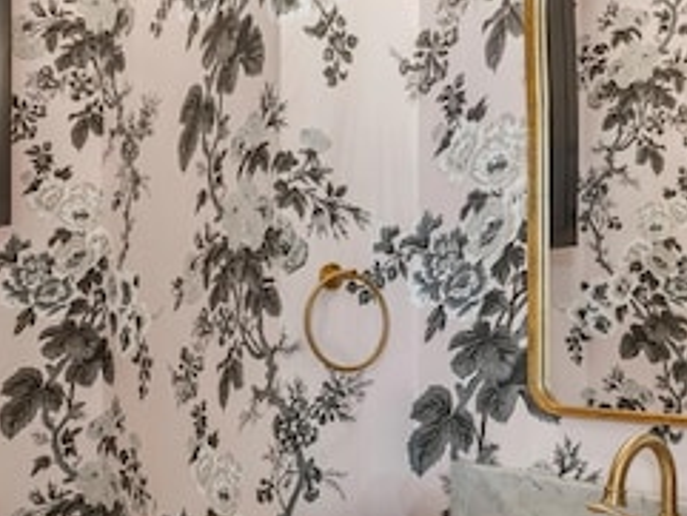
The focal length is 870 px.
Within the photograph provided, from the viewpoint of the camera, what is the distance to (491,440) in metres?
1.44

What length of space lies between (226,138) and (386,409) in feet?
1.91

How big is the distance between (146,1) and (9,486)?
118 centimetres

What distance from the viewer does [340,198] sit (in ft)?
4.98

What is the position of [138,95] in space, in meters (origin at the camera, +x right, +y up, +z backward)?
(-0.48, 0.37, -2.00)

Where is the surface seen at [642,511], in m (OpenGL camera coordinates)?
(0.39, -0.34, -1.20)

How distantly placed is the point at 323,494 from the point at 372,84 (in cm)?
72

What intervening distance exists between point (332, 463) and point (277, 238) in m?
0.40

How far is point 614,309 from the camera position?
131cm

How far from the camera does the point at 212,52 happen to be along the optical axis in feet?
5.57

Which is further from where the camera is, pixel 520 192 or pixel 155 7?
pixel 155 7

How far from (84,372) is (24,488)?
320mm

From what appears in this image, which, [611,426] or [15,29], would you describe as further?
[15,29]

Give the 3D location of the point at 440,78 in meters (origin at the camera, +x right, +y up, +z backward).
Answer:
(0.16, 0.31, -1.60)

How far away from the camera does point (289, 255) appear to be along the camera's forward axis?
149 cm

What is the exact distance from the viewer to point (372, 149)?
1565 millimetres

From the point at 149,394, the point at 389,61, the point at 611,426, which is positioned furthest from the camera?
the point at 149,394

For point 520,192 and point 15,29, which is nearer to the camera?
point 520,192

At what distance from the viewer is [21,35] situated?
2.06m

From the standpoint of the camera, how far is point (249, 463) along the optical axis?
5.07 feet

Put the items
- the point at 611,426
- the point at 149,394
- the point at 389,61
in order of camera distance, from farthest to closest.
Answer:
1. the point at 149,394
2. the point at 389,61
3. the point at 611,426

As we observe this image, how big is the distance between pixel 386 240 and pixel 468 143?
210 mm

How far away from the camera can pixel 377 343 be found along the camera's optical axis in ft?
4.91
